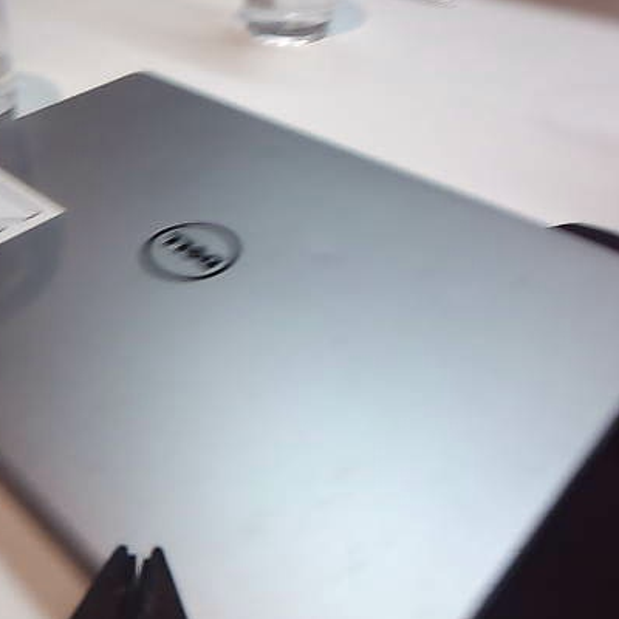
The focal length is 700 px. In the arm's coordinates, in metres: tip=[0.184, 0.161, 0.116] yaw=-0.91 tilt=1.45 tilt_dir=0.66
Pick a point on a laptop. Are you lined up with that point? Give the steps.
Laptop: pixel (280, 361)
Going straight down, the gripper lands: below the image
Error right in the image: about 0.033 m
Error up in the image: about 0.125 m
Image right, in the arm's axes = (cos(yaw), sin(yaw)) = (cos(-0.91), sin(-0.91)) = (0.614, -0.790)
Image up, in the arm's axes = (-sin(yaw), cos(yaw)) = (0.790, 0.614)
Move = error right * image right + error up * image up = 0.033 * (0.614, -0.790) + 0.125 * (0.790, 0.614) = (0.119, 0.051) m
Goal = tip + move = (0.184, 0.161) + (0.119, 0.051) = (0.303, 0.212) m
Distance to move = sqrt(0.119^2 + 0.051^2) = 0.129 m
Lined up (within 0.02 m)? 0.129 >= 0.02, so no
